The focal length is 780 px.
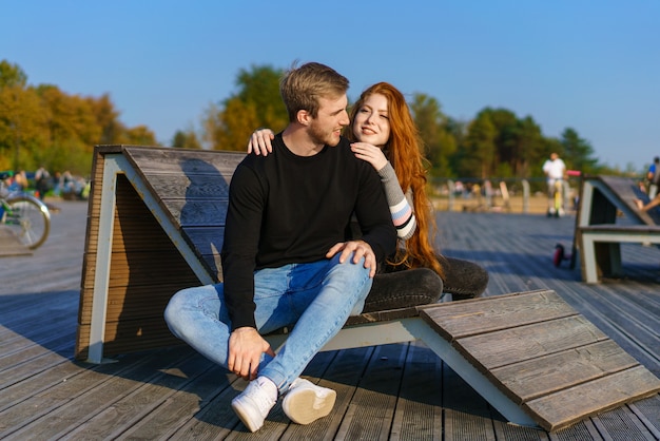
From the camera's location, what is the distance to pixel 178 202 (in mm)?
3803

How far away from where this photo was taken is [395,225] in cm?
353

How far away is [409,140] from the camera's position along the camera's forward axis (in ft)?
12.4

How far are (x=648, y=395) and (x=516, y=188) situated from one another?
26.4m

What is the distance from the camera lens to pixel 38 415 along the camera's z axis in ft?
10.1

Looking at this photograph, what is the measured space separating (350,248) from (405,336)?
0.45 meters

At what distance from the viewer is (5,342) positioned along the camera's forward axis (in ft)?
14.8

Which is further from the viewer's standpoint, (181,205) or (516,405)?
(181,205)

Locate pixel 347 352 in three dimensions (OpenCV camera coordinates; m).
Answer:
(0.10, 0.74, 4.35)

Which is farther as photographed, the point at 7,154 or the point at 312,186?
the point at 7,154

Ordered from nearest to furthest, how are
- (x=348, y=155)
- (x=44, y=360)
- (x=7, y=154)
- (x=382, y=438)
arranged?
(x=382, y=438)
(x=348, y=155)
(x=44, y=360)
(x=7, y=154)

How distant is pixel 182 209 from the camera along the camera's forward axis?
3.77 meters

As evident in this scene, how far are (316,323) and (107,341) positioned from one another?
1.62 metres

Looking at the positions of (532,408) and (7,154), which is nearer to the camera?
(532,408)

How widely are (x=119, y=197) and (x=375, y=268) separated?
159cm

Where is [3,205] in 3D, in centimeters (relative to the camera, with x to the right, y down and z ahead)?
(-446, -21, 1063)

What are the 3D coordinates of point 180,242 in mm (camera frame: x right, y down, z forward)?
(-711, 103, 3711)

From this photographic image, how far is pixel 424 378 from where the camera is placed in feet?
12.3

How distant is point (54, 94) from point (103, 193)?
69385 mm

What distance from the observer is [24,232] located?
10.8 metres

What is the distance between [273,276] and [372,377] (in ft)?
2.84

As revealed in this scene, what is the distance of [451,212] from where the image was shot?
2939 centimetres

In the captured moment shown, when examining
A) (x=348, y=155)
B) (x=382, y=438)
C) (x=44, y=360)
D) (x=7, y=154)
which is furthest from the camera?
(x=7, y=154)
